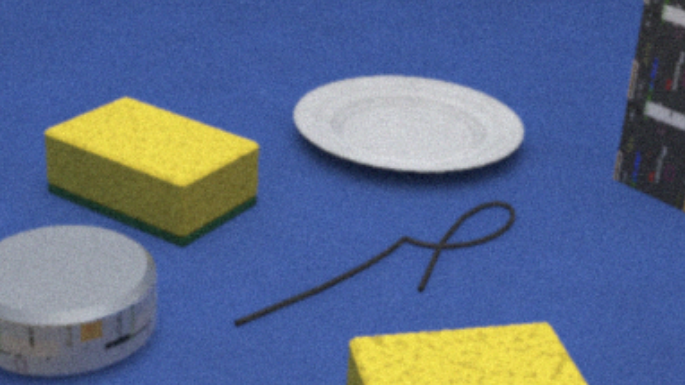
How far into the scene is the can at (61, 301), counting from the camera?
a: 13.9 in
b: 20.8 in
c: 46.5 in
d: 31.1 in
b

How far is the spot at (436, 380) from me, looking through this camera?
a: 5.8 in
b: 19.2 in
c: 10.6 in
b

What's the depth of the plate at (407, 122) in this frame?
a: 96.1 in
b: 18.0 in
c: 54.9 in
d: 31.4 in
d

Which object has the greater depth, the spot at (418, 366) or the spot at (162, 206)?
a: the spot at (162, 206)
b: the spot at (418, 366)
a

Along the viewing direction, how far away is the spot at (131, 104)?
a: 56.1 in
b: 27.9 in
b

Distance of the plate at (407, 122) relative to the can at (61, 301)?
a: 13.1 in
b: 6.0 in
a

